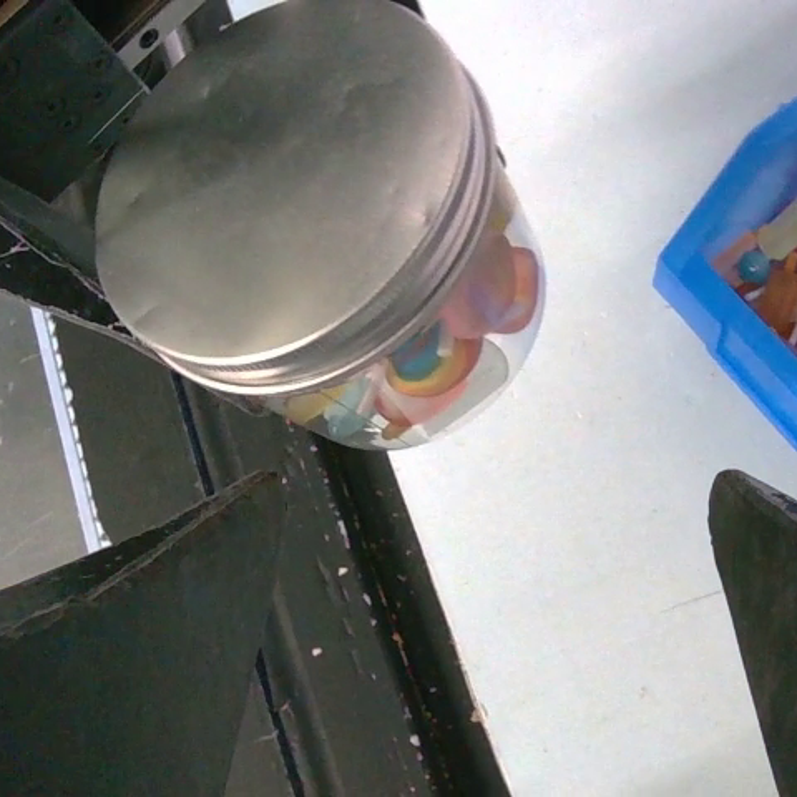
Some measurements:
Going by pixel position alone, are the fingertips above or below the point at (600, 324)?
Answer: In the shot, the fingertips are below the point at (600, 324).
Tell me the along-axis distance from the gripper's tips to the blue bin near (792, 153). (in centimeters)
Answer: Ignoring sideways offset, the blue bin near (792, 153) is ahead of the fingertips along the gripper's pointing direction by 16.3 centimeters.
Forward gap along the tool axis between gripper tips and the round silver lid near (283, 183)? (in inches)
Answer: The axial distance from the jaws to the round silver lid near (283, 183) is 1.4 inches.
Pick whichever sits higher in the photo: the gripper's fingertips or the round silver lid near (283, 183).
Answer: In the photo, the round silver lid near (283, 183) appears higher than the gripper's fingertips.
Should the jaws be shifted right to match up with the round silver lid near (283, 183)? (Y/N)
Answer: N
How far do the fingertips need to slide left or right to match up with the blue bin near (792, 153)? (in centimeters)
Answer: I need to move sideways to line up with the blue bin near (792, 153), and the move is 11.3 centimeters right.
